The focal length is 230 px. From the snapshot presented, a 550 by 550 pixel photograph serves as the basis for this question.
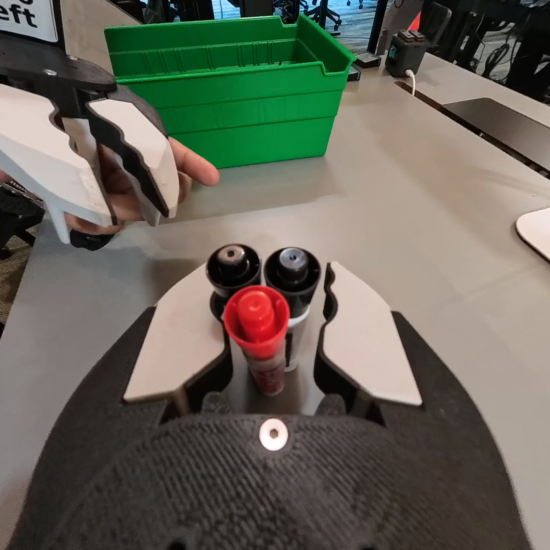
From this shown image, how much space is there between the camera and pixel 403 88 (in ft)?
1.449

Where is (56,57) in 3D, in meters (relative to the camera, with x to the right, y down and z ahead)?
(-0.131, -0.131, 0.139)

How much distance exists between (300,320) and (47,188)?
10.8 cm

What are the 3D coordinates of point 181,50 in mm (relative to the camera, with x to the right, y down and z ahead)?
(-136, -327, 336)

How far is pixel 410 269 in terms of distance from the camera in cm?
21.2

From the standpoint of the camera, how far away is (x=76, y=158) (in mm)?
91

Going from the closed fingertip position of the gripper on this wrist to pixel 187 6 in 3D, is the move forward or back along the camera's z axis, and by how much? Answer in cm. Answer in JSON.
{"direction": "forward", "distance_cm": 147.8}

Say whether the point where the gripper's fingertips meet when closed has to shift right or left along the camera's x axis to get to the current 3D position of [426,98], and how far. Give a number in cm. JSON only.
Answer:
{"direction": "right", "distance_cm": 27.5}

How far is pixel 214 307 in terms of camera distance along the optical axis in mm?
93

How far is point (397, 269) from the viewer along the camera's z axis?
212 mm

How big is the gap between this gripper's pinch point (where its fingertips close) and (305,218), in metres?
0.123

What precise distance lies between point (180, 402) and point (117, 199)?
0.153 metres

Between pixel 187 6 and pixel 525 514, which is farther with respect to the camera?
pixel 187 6

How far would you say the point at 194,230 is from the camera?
0.244 metres

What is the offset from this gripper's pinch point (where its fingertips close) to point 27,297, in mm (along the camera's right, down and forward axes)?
(-217, 27, 57)

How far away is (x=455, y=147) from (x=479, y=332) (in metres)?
0.281

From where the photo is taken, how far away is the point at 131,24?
0.412m

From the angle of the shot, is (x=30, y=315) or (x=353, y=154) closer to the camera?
(x=30, y=315)

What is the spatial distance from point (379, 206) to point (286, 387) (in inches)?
8.42

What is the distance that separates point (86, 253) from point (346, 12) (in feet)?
19.584

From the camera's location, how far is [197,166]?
16.1cm

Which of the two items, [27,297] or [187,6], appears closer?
[27,297]

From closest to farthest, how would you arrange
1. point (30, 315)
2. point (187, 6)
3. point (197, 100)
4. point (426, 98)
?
point (30, 315) → point (197, 100) → point (426, 98) → point (187, 6)

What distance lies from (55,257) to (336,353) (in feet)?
0.931

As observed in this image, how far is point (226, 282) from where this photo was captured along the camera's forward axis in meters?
0.074

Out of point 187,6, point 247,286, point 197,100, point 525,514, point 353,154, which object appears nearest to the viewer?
point 247,286

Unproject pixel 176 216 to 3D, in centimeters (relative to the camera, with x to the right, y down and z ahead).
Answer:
(-11.0, -6.5, 25.6)
